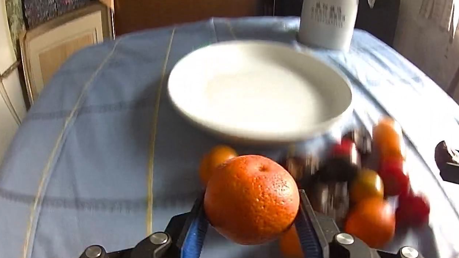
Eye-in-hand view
object width the large orange at (251,201) - 42 mm
further back: the smaller orange at (218,154) or the white plate at (253,91) - the white plate
